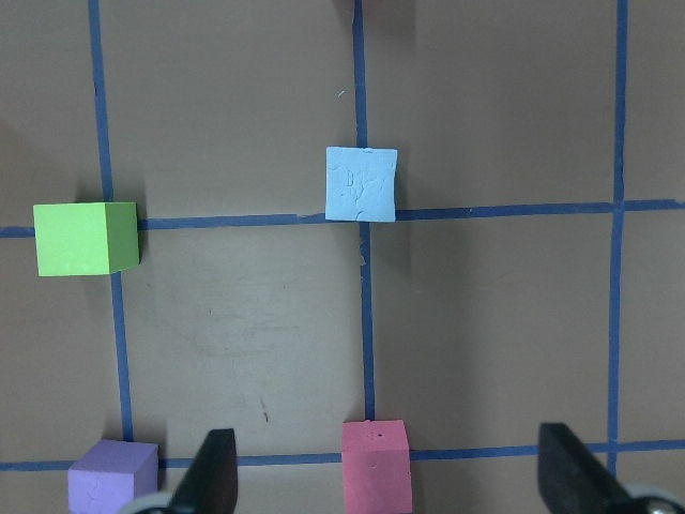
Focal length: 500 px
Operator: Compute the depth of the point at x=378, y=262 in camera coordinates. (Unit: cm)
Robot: 47.3 cm.
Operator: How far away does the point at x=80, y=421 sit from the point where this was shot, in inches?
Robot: 19.3 in.
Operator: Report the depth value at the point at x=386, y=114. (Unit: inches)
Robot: 18.0 in.
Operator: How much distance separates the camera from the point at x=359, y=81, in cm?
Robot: 45.5 cm.
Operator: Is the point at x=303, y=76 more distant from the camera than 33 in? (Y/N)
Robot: N.
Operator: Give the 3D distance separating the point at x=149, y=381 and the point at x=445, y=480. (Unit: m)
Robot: 0.309 m.
